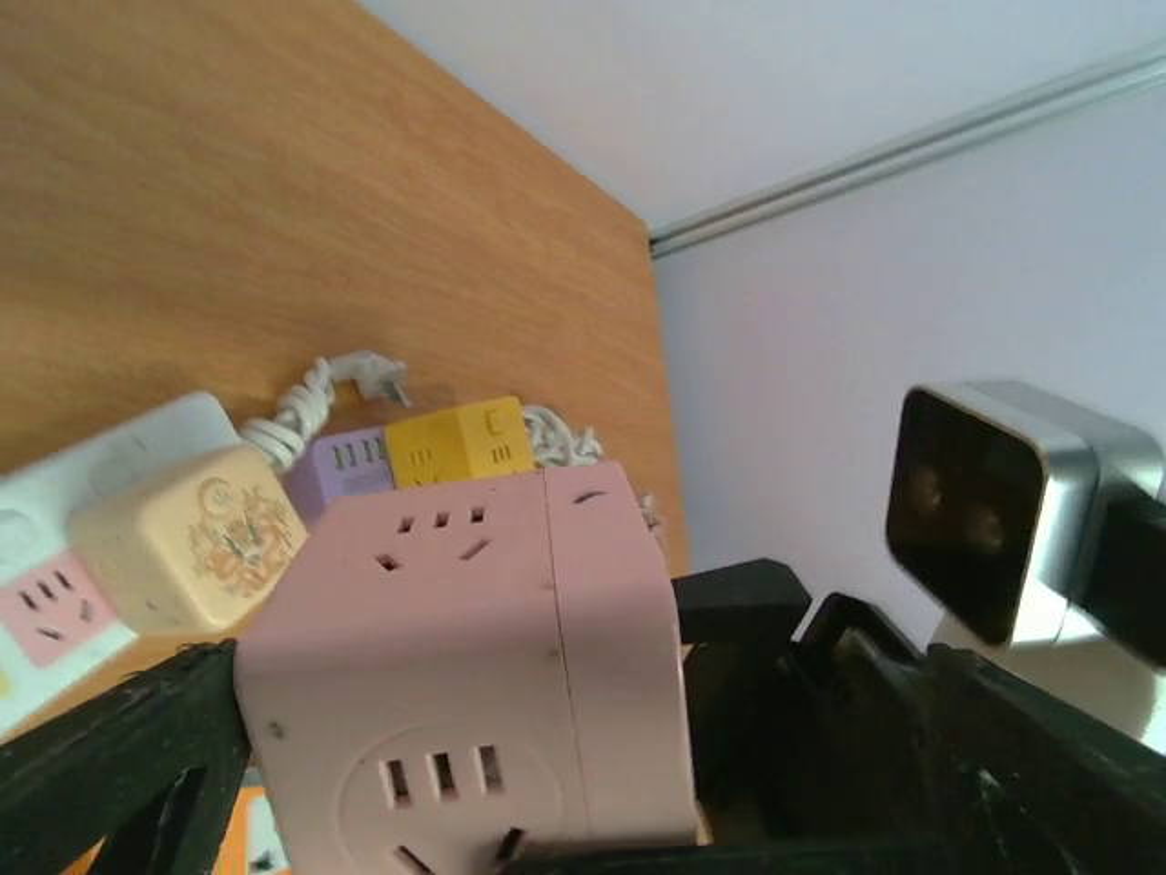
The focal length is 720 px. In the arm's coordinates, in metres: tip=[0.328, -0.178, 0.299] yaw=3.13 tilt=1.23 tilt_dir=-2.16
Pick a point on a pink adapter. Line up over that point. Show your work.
Pink adapter: at (460, 679)
Going straight down, the gripper lands at: (582, 684)
Offset right in the image ≈ -0.012 m
Offset up in the image ≈ 0.000 m
Image right, in the arm's axes = (cos(yaw), sin(yaw)) = (cos(3.13), sin(3.13)) = (-1.000, 0.012)
Image up, in the arm's axes = (-sin(yaw), cos(yaw)) = (-0.012, -1.000)
Move = offset right * image right + offset up * image up = -0.012 * (-1.000, 0.012) + 0.000 * (-0.012, -1.000) = (0.012, 0.000) m
Target = tip + move = (0.328, -0.178) + (0.012, 0.000) = (0.340, -0.178) m
Distance to move = sqrt(0.012^2 + 0.000^2) = 0.012 m
Lined up already (within 0.02 m)? 0.012 < 0.02, so yes
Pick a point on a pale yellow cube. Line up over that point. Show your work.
Pale yellow cube: at (188, 547)
Going straight down, the gripper lands at: (582, 684)
Offset right in the image ≈ 0.041 m (measured parallel to the ground, though from here the point appears left of the landing spot)
Offset up in the image ≈ 0.060 m
Image right, in the arm's axes = (cos(yaw), sin(yaw)) = (cos(3.13), sin(3.13)) = (-1.000, 0.012)
Image up, in the arm's axes = (-sin(yaw), cos(yaw)) = (-0.012, -1.000)
Move = offset right * image right + offset up * image up = 0.041 * (-1.000, 0.012) + 0.060 * (-0.012, -1.000) = (-0.042, -0.060) m
Target = tip + move = (0.328, -0.178) + (-0.042, -0.060) = (0.286, -0.238) m
Distance to move = sqrt((-0.042)^2 + (-0.060)^2) = 0.073 m
Lined up already (within 0.02 m)? 0.073 >= 0.02, so no
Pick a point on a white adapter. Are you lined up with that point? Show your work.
White adapter: at (62, 629)
Going straight down, the gripper lands at: (582, 684)
Offset right in the image ≈ 0.034 m (measured parallel to the ground, though from here the point appears left of the landing spot)
Offset up in the image ≈ 0.036 m
Image right, in the arm's axes = (cos(yaw), sin(yaw)) = (cos(3.13), sin(3.13)) = (-1.000, 0.012)
Image up, in the arm's axes = (-sin(yaw), cos(yaw)) = (-0.012, -1.000)
Move = offset right * image right + offset up * image up = 0.034 * (-1.000, 0.012) + 0.036 * (-0.012, -1.000) = (-0.034, -0.036) m
Target = tip + move = (0.328, -0.178) + (-0.034, -0.036) = (0.294, -0.214) m
Distance to move = sqrt((-0.034)^2 + (-0.036)^2) = 0.050 m
Lined up (within 0.02 m)? 0.050 >= 0.02, so no
